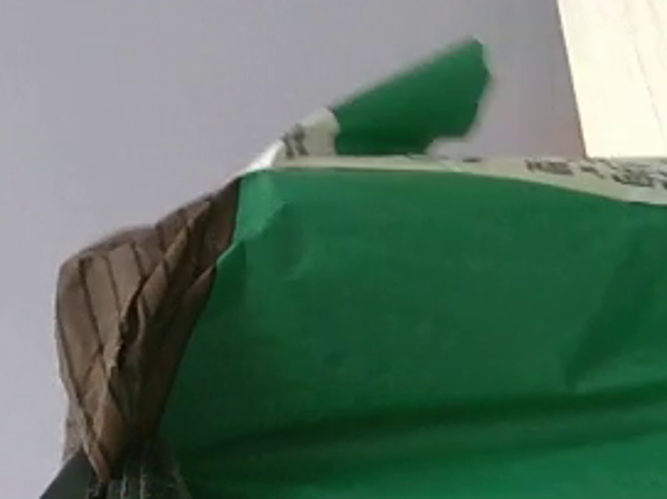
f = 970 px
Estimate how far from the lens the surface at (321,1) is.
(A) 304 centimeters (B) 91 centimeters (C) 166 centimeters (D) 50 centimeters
(D) 50 centimeters
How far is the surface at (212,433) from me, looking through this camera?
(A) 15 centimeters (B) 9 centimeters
(A) 15 centimeters
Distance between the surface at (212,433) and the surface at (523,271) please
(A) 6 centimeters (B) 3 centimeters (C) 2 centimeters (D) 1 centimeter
(A) 6 centimeters
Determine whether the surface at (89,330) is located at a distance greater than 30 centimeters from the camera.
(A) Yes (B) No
(B) No
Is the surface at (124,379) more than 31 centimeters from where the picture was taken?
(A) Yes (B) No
(B) No
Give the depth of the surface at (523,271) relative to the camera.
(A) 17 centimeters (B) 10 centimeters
(A) 17 centimeters
